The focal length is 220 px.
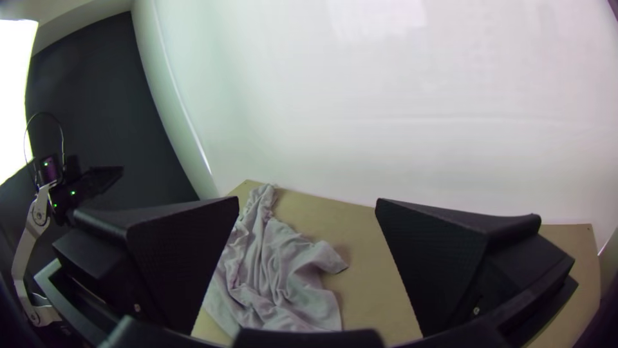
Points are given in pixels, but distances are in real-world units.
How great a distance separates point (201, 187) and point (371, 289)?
1402 millimetres

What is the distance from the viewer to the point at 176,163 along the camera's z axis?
1.534 m

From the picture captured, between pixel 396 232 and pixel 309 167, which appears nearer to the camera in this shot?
pixel 396 232

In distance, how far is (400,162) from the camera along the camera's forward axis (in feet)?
1.552

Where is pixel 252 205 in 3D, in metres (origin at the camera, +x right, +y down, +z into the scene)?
(-0.176, 0.185, 0.674)

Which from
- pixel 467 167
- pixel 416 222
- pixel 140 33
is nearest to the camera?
pixel 416 222

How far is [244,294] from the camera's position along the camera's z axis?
38.5 centimetres

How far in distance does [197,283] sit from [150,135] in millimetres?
1719

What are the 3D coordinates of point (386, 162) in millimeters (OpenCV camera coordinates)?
(184, 37, 495)

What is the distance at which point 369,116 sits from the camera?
0.471m

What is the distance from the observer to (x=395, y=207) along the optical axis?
0.086 meters

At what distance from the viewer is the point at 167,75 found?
3.297 feet

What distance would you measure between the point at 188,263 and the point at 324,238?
0.482 m

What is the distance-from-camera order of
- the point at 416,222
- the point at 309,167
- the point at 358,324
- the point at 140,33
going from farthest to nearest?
the point at 140,33, the point at 309,167, the point at 358,324, the point at 416,222

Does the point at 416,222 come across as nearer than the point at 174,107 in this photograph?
Yes

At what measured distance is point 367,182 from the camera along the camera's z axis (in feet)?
1.817

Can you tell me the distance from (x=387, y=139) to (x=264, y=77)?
37.0cm

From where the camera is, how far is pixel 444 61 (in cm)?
32.5

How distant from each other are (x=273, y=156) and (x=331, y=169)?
224mm

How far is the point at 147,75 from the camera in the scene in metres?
1.242

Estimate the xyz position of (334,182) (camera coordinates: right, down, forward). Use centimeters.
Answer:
(7.5, 10.1, 62.3)

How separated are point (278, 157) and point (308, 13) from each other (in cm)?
45.5

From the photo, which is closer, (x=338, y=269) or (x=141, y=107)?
(x=338, y=269)
